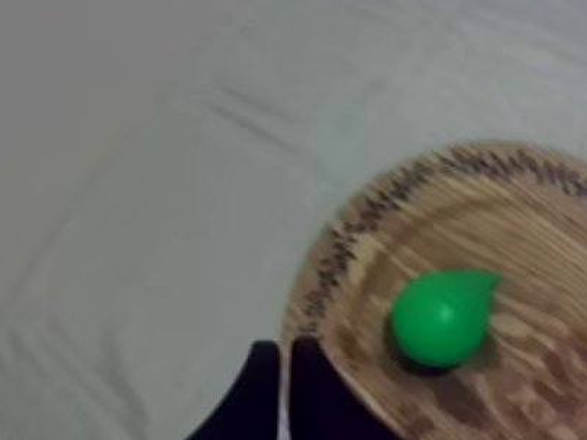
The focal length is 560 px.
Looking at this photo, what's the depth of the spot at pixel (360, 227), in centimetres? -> 47.3 centimetres.
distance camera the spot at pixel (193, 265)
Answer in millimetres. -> 514 millimetres.
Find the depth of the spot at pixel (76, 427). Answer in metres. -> 0.480 metres.
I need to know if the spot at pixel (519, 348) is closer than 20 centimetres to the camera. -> No.
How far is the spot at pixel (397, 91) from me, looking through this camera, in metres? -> 0.525 metres.
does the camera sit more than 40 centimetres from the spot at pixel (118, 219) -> Yes.
